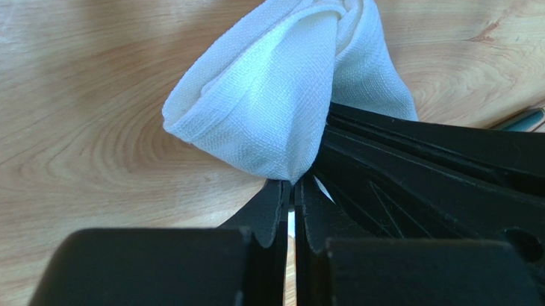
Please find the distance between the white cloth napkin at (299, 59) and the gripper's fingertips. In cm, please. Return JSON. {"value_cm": 6.4}
